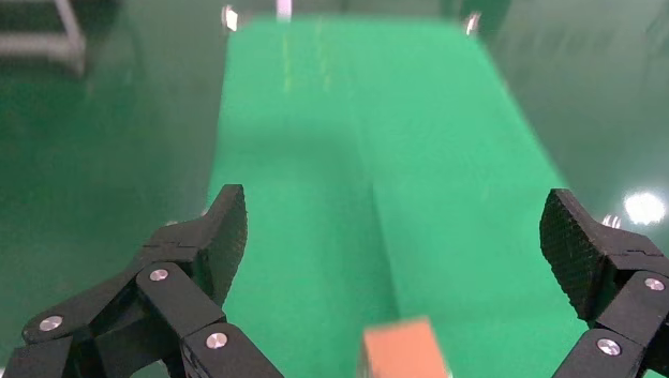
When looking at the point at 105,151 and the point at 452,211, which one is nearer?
the point at 452,211

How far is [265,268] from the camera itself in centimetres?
72.8

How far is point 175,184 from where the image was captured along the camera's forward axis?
215.7cm

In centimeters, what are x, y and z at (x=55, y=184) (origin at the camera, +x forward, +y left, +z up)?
(218.9, 125.4, 2.1)

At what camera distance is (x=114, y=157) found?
7.519ft

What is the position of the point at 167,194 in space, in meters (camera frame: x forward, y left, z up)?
(2.120, 0.731, -0.022)

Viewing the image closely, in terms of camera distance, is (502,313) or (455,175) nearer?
(502,313)

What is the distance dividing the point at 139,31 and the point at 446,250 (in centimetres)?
291.0

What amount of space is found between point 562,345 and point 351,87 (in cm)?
68.9

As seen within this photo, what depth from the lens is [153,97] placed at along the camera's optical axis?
2.58 metres

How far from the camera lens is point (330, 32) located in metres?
1.26

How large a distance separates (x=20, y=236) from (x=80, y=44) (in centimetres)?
131.4

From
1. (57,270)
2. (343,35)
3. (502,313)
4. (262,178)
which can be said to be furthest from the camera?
(57,270)

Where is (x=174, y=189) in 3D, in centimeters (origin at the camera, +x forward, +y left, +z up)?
(214.4, 71.2, 0.2)

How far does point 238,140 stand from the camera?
3.098 ft

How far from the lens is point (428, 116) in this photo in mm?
999

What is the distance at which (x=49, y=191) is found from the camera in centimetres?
216.4

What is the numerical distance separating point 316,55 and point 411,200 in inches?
20.62

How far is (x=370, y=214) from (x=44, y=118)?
2341mm

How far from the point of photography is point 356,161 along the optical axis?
899 millimetres

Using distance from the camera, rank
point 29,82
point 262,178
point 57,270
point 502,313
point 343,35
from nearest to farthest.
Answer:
point 502,313
point 262,178
point 343,35
point 57,270
point 29,82

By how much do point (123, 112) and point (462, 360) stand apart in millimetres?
2369

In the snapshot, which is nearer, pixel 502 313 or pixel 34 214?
pixel 502 313
